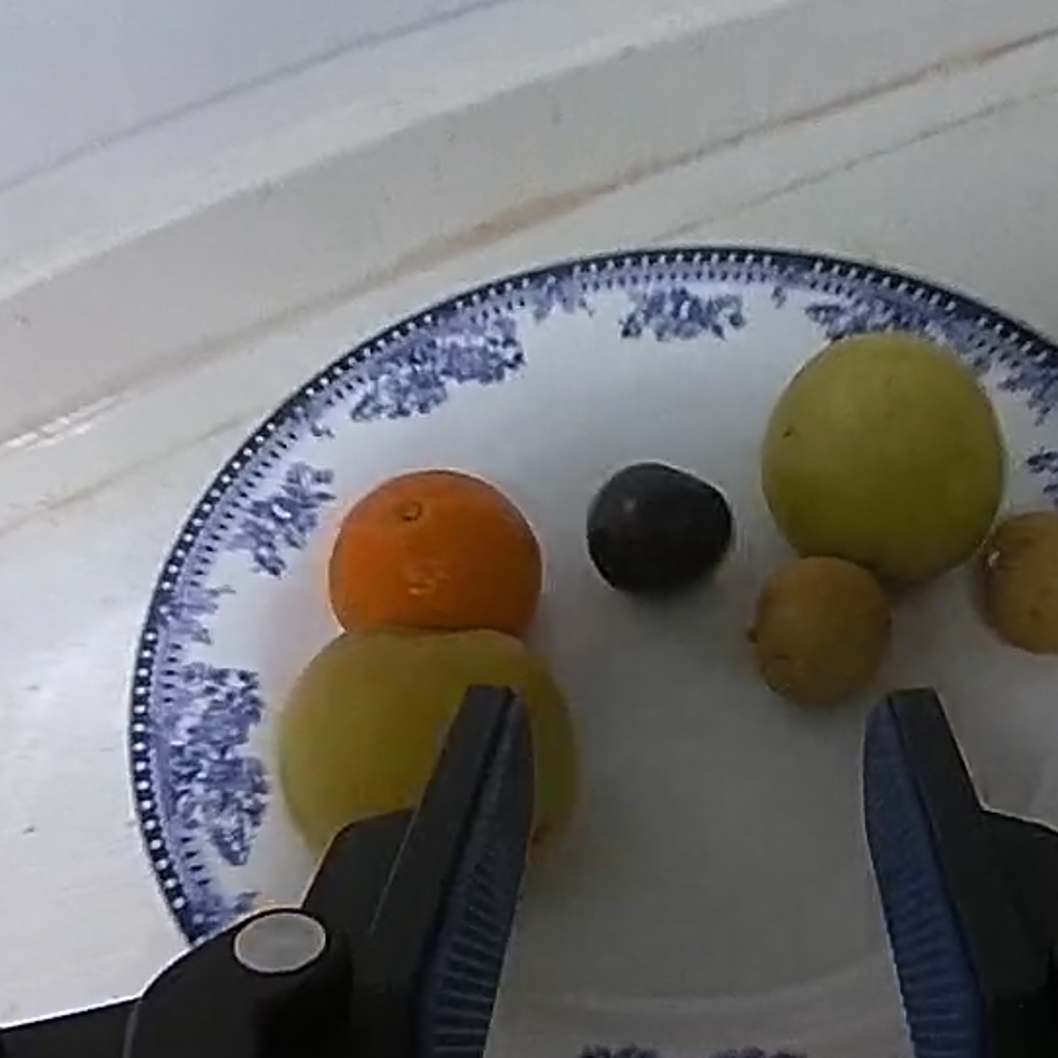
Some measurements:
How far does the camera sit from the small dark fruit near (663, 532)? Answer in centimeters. 22.4 centimeters
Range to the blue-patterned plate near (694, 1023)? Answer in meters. 0.172 meters
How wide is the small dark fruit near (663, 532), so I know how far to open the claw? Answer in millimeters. 28 millimeters
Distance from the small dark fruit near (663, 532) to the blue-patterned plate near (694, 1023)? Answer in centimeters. 9.1 centimeters
